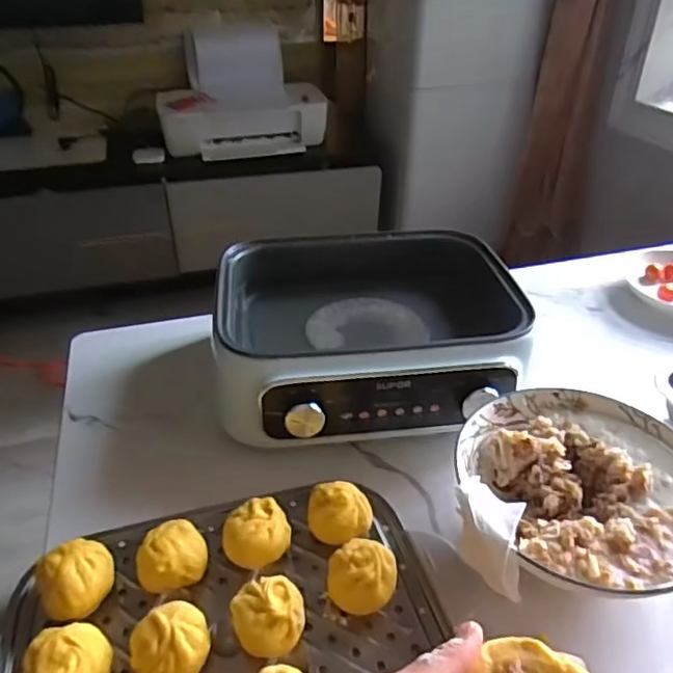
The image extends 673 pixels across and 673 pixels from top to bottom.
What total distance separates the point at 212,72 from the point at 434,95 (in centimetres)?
61.0

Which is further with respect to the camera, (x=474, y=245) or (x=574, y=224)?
(x=574, y=224)

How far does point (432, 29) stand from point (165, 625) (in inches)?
53.81

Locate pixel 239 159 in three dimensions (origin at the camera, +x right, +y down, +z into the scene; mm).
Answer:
(-247, -451, 1521)

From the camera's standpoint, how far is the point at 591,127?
1.45 metres

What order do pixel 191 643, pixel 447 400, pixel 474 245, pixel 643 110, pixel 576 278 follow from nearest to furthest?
1. pixel 191 643
2. pixel 447 400
3. pixel 474 245
4. pixel 576 278
5. pixel 643 110

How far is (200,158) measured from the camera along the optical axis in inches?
58.30

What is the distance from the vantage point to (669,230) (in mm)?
1300

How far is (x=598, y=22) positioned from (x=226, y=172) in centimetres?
93.4

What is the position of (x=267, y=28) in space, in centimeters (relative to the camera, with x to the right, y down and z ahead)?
(-18.5, -82.3, 159.7)

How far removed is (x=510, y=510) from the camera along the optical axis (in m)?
0.43

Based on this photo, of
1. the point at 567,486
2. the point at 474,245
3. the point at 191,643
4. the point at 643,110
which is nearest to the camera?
the point at 191,643

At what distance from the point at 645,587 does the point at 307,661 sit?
9.40 inches

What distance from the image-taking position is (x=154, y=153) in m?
1.52

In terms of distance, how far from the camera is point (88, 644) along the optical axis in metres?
0.40

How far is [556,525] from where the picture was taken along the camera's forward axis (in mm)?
449

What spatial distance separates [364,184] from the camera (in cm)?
157.1

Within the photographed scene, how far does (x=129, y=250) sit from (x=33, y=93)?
0.45 meters

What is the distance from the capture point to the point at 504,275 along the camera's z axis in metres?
0.66

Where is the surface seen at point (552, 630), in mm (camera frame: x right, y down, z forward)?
(164, 224, 456)

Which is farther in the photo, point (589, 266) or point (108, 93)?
point (108, 93)

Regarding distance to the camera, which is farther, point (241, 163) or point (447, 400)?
point (241, 163)

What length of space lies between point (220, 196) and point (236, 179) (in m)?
0.06
